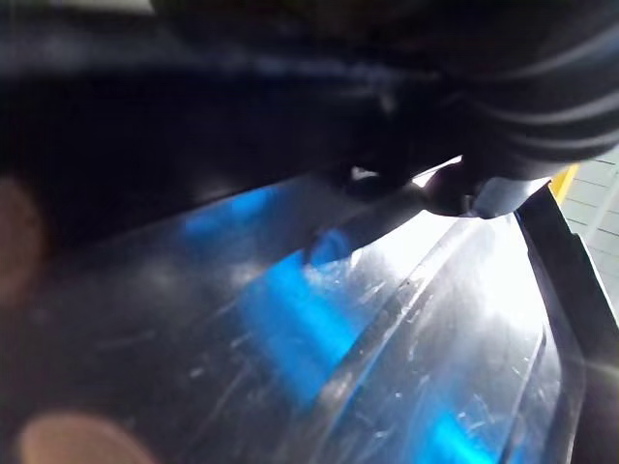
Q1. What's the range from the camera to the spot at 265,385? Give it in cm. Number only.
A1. 6.7

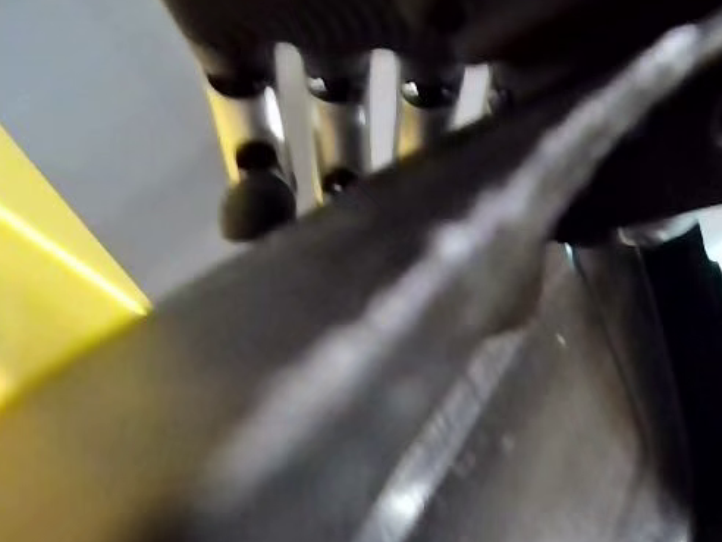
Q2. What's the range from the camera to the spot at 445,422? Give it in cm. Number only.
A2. 10.4

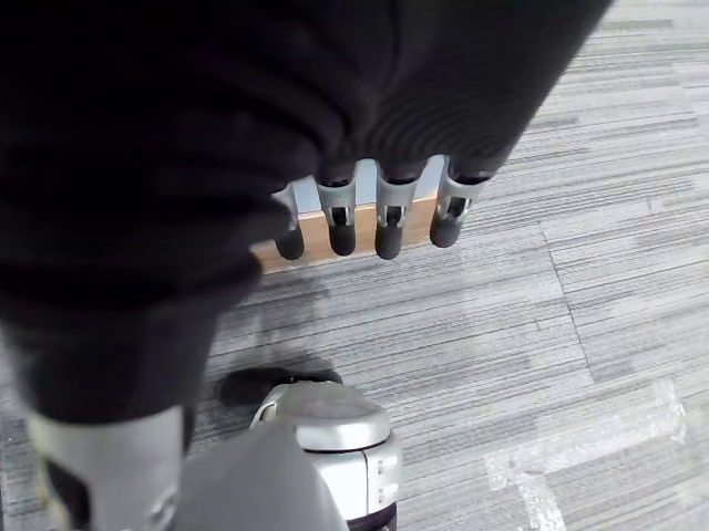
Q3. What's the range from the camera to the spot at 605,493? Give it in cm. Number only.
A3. 51.7

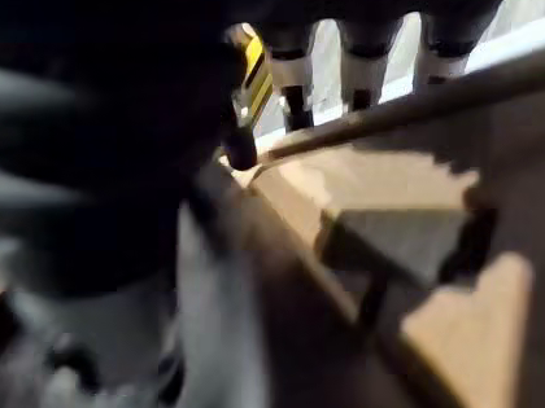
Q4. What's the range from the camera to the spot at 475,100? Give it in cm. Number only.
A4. 11.7

